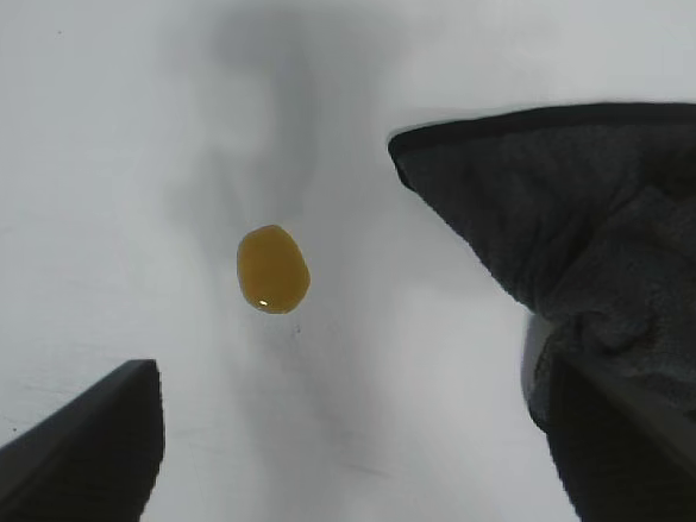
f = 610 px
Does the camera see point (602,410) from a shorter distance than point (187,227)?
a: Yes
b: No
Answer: a
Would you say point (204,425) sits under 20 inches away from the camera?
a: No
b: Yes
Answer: b
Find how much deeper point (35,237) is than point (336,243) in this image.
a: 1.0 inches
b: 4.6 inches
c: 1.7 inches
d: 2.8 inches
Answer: d
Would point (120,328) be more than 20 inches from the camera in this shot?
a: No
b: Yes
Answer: a
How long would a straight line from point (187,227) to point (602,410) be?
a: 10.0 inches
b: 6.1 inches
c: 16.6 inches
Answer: a
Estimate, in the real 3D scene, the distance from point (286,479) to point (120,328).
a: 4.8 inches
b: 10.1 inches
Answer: a
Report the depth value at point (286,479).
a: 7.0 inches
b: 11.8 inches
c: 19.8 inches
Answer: b
